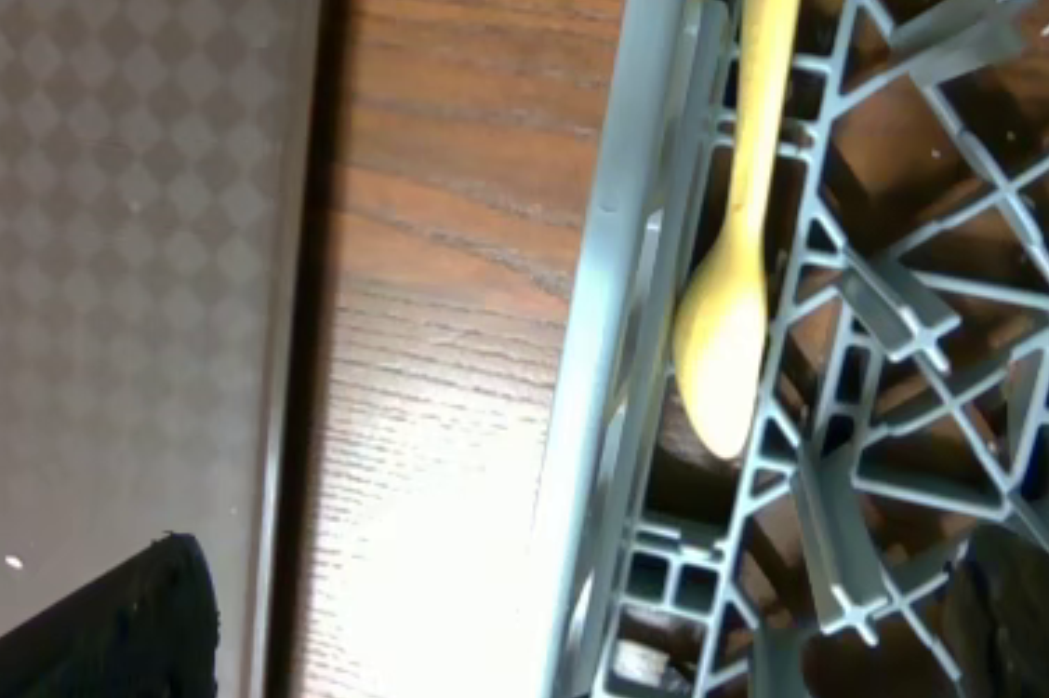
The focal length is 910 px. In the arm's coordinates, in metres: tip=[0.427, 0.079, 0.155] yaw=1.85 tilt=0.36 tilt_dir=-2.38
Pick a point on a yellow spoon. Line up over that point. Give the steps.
Yellow spoon: pixel (721, 322)
Going straight down, the gripper lands at: (652, 384)
Offset right in the image ~ 0.014 m
Offset up in the image ~ 0.010 m
Image right, in the arm's axes = (cos(yaw), sin(yaw)) = (cos(1.85), sin(1.85)) = (-0.276, 0.961)
Image up, in the arm's axes = (-sin(yaw), cos(yaw)) = (-0.961, -0.276)
Move = offset right * image right + offset up * image up = 0.014 * (-0.276, 0.961) + 0.010 * (-0.961, -0.276) = (-0.013, 0.011) m
Goal = tip + move = (0.427, 0.079) + (-0.013, 0.011) = (0.414, 0.090) m
Distance to move = sqrt((-0.013)**2 + 0.011**2) = 0.017 m
Lined up to begin with (within 0.02 m)? 0.017 < 0.02, so yes
